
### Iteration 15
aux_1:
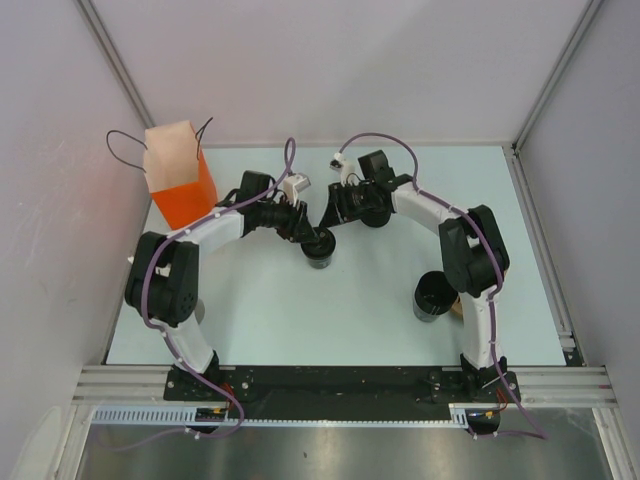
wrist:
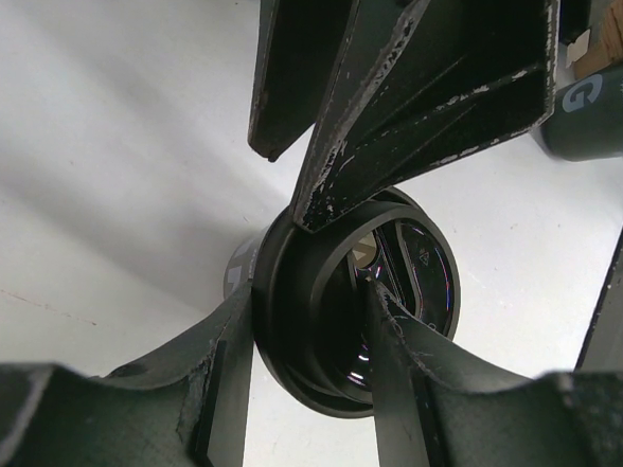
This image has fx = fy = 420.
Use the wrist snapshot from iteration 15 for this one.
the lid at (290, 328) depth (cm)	13.9

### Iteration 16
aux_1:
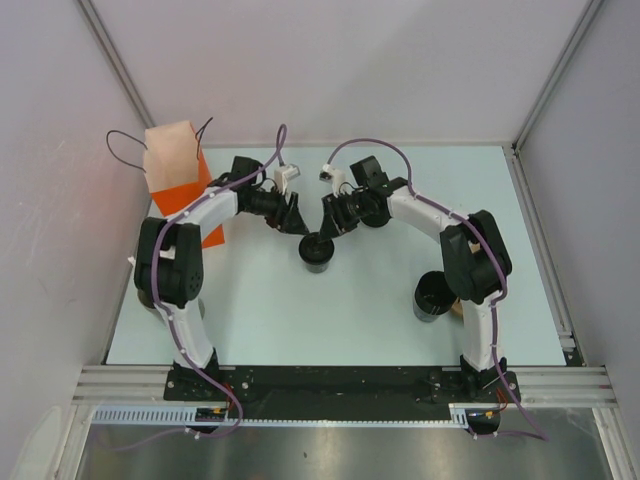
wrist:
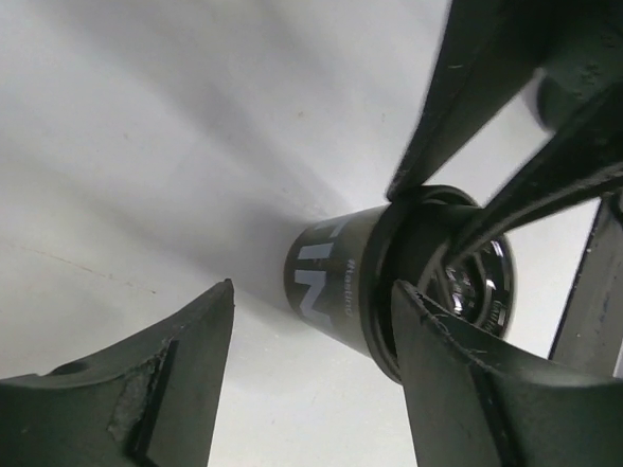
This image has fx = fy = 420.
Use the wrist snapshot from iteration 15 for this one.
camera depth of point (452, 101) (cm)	12.2
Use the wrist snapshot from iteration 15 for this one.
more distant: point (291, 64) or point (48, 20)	point (48, 20)
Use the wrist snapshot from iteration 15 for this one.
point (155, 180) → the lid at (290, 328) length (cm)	13.1
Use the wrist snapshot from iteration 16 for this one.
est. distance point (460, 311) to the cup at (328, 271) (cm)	6.1
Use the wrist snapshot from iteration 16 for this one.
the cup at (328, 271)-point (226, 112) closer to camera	cup at (328, 271)
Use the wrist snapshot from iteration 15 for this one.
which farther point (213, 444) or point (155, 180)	point (155, 180)
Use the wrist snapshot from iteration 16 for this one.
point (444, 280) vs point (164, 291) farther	point (164, 291)
